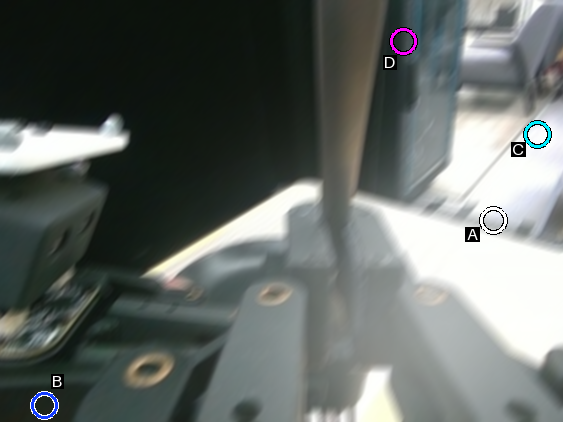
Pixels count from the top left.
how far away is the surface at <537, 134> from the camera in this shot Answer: 2.46 meters
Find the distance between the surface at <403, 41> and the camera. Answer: 1.28 meters
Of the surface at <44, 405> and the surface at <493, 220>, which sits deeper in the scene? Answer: The surface at <493, 220>
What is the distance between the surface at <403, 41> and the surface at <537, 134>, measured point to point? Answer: 1.75 meters
